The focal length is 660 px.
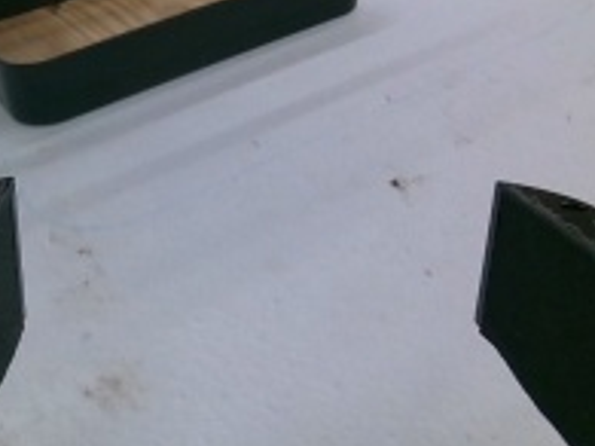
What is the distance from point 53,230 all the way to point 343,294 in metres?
0.103

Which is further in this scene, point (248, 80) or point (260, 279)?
point (248, 80)

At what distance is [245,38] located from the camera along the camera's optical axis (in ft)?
1.042

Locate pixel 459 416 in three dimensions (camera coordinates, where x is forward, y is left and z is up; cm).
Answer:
(18.3, -4.1, -5.0)

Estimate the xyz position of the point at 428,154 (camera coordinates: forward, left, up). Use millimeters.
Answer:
(267, -49, 27)

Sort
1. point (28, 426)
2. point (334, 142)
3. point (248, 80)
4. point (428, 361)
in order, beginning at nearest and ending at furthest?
point (28, 426) → point (428, 361) → point (334, 142) → point (248, 80)

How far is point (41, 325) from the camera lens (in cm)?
19.5

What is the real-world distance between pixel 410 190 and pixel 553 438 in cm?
9.8

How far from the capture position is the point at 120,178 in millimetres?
248

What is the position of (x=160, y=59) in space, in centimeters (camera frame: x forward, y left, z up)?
(29.1, 6.2, 7.4)

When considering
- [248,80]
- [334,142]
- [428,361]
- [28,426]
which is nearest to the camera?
[28,426]

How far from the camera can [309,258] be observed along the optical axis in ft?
0.730

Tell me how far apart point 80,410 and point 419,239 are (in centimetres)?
12.2

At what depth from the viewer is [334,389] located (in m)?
0.186

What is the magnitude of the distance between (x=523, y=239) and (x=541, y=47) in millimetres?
261

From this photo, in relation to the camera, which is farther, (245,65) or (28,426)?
(245,65)

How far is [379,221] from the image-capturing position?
0.237 meters

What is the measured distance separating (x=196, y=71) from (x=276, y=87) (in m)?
0.040

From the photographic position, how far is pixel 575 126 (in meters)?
0.284

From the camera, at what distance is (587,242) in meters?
0.087

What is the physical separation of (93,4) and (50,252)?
0.180 meters

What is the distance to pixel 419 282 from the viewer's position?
0.711ft

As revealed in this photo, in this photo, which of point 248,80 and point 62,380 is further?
point 248,80
